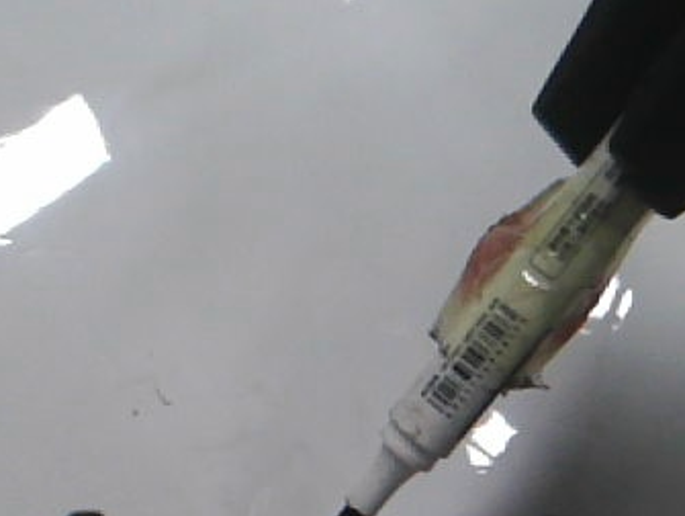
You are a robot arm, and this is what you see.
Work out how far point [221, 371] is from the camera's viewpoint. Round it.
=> 27 centimetres or so.
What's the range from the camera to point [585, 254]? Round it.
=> It's roughly 18 centimetres from the lens.
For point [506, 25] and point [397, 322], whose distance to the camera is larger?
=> Point [506, 25] is farther.
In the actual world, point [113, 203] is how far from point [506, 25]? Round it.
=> Approximately 17 centimetres.
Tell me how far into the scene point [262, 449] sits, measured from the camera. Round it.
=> 26 centimetres or so.
